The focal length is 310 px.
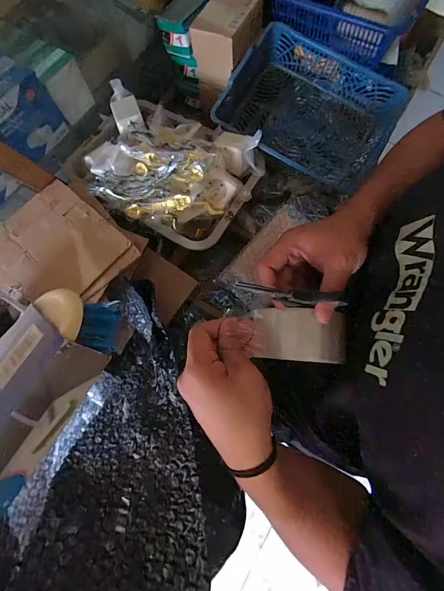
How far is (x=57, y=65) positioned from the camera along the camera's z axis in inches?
17.92

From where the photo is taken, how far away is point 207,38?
1.581 feet

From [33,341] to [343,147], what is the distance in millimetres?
620

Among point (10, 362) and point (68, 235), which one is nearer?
point (10, 362)

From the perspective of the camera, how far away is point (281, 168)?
594mm

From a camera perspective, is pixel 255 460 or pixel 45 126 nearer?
pixel 255 460

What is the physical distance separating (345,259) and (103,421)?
0.338m

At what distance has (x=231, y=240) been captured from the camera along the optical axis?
1.889 feet

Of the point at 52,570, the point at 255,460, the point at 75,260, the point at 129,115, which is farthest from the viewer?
the point at 129,115

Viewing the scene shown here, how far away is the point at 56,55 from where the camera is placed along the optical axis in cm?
45.1

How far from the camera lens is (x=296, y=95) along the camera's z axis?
59.3 cm

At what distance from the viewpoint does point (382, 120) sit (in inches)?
22.45

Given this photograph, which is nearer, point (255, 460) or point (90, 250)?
point (255, 460)

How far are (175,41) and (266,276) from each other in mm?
542

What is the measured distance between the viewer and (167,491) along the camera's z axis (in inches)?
13.46

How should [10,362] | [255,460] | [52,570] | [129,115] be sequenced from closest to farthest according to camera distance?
[10,362] < [255,460] < [52,570] < [129,115]

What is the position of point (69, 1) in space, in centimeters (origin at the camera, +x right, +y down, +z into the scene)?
(-29.1, -56.7, 52.3)

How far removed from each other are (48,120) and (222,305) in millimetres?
429

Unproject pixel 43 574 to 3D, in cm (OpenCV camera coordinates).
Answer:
(-17.3, 26.6, 33.1)

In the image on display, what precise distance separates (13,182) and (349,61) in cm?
62.5

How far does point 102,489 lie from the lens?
14.75 inches

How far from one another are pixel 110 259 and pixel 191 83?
432 mm

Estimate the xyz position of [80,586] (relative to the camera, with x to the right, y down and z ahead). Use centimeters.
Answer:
(-13.5, 27.0, 32.5)
